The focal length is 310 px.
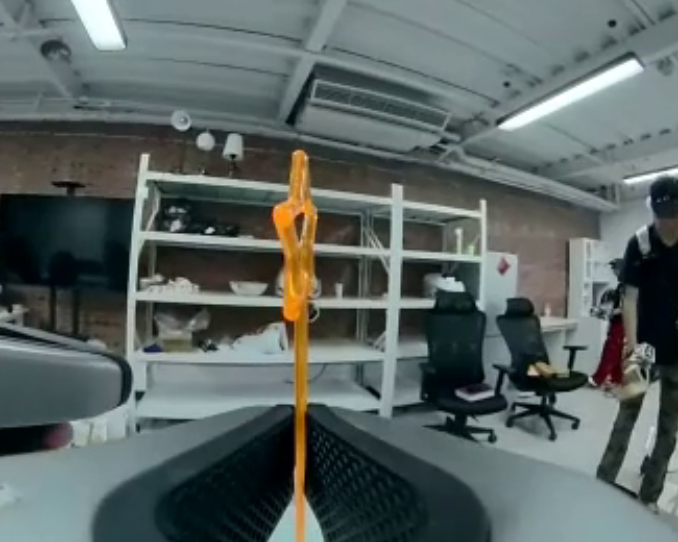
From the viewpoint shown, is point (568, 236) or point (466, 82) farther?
point (568, 236)

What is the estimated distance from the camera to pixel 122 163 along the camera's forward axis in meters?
2.250

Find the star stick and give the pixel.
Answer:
(299, 359)

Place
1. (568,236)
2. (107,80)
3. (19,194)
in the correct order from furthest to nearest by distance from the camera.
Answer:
(568,236) > (107,80) > (19,194)

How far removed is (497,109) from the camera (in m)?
2.534

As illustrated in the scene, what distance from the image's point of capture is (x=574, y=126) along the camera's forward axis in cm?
270.9

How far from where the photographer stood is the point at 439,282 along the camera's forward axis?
2797 mm

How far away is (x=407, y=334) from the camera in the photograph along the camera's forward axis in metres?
3.122

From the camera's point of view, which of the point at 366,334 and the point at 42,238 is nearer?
the point at 42,238

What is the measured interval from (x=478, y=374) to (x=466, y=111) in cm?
232.3

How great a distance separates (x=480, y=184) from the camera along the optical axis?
3.607 meters

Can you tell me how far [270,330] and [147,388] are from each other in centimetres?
118.3

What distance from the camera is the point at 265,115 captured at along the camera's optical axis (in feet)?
9.462

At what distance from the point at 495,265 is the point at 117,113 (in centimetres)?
374.2

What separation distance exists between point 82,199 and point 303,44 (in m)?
1.899

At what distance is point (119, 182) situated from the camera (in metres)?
2.245

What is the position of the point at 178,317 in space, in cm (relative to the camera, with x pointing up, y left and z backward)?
(-33.1, 108.7, -196.6)

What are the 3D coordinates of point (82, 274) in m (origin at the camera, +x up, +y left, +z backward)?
(-0.043, 1.806, -1.806)
